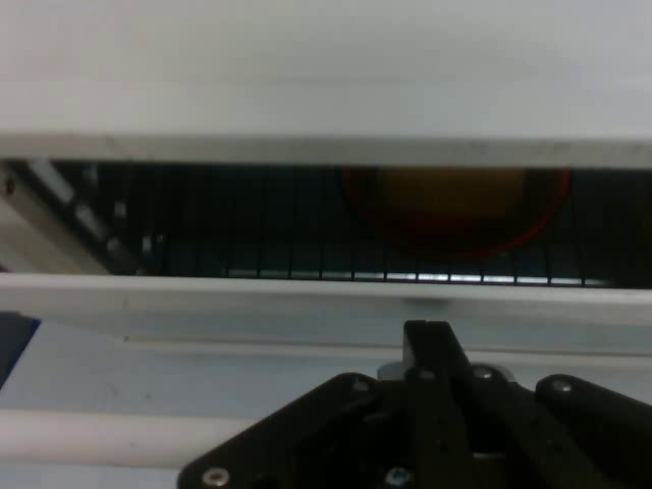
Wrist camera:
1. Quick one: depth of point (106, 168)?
Maybe 341 mm.
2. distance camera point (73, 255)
I'd estimate 306 mm.
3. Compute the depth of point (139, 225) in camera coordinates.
390 mm from the camera.
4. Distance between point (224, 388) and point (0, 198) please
It's about 264 mm.
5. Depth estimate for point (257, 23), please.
It's 200 mm away.
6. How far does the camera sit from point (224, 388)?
465 mm, roughly.
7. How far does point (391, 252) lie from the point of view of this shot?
Close to 457 mm.
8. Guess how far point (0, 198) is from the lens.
Estimated at 238 mm.
